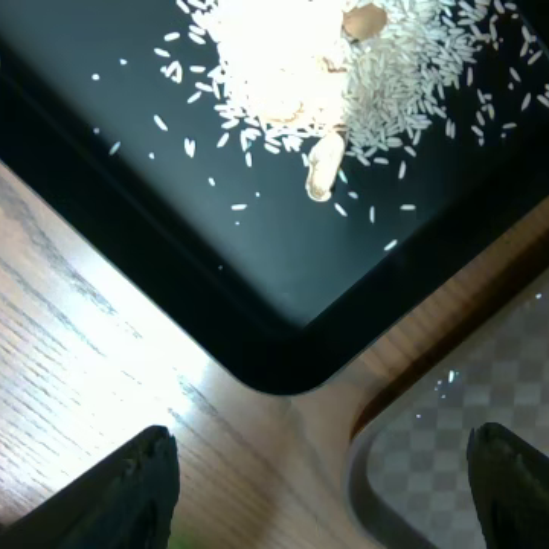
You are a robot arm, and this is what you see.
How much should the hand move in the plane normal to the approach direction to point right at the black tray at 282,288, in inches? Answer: 0.6 in left, then 1.2 in down
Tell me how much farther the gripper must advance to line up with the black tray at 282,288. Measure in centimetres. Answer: approx. 12.6 cm
